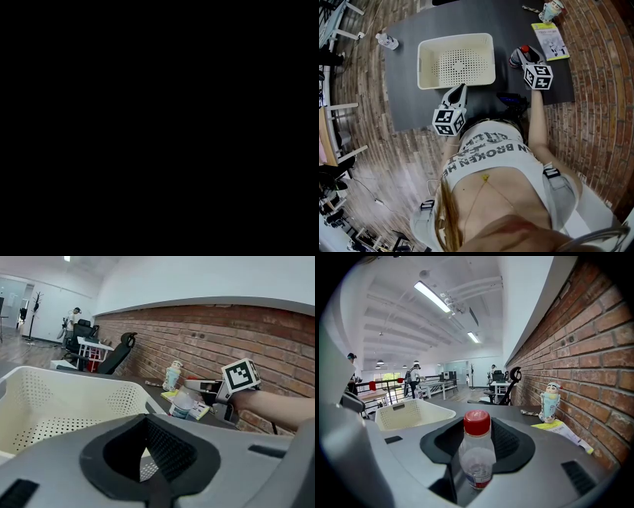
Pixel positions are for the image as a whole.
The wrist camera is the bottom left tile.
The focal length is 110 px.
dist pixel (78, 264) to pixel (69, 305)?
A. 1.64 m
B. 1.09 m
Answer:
A. 1.64 m
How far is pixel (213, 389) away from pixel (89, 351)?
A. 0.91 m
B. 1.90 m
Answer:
B. 1.90 m
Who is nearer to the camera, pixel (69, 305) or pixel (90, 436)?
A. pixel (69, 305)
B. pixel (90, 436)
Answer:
B. pixel (90, 436)
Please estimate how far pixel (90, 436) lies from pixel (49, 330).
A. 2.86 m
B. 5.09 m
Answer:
B. 5.09 m
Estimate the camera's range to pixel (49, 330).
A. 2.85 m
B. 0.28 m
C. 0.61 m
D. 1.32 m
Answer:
A. 2.85 m
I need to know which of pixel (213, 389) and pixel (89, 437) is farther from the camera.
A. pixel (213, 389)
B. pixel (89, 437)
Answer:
A. pixel (213, 389)
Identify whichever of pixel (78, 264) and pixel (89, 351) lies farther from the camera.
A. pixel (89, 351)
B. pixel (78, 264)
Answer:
B. pixel (78, 264)
